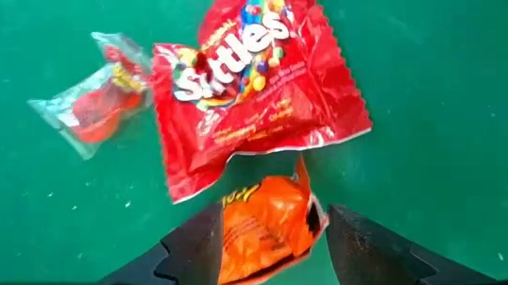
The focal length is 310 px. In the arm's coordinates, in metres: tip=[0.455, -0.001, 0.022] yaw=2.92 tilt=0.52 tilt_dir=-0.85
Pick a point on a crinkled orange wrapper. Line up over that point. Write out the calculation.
Crinkled orange wrapper: at (260, 231)
Spot straight below the gripper: (283, 220)
Offset right in the picture ≈ -0.011 m
Offset up in the picture ≈ -0.007 m
Picture right, in the arm's axes = (cos(yaw), sin(yaw)) = (cos(2.92), sin(2.92)) = (-0.976, 0.220)
Picture up, in the arm's axes = (-sin(yaw), cos(yaw)) = (-0.220, -0.976)
Move = offset right * picture right + offset up * picture up = -0.011 * (-0.976, 0.220) + (-0.007) * (-0.220, -0.976) = (0.012, 0.004) m
Goal = tip + move = (0.455, -0.001) + (0.012, 0.004) = (0.467, 0.003) m
Length of the move = sqrt(0.012^2 + 0.004^2) = 0.013 m
Lined up to begin with (within 0.02 m)? 0.013 < 0.02, so yes
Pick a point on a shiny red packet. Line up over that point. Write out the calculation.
Shiny red packet: at (255, 90)
Spot straight below the gripper: (283, 220)
Offset right in the picture ≈ -0.013 m
Offset up in the picture ≈ 0.046 m
Picture right, in the arm's axes = (cos(yaw), sin(yaw)) = (cos(2.92), sin(2.92)) = (-0.976, 0.220)
Picture up, in the arm's axes = (-sin(yaw), cos(yaw)) = (-0.220, -0.976)
Move = offset right * picture right + offset up * picture up = -0.013 * (-0.976, 0.220) + 0.046 * (-0.220, -0.976) = (0.003, -0.048) m
Goal = tip + move = (0.455, -0.001) + (0.003, -0.048) = (0.458, -0.049) m
Length of the move = sqrt(0.003^2 + (-0.048)^2) = 0.048 m
Lined up to begin with (within 0.02 m)? 0.048 >= 0.02, so no
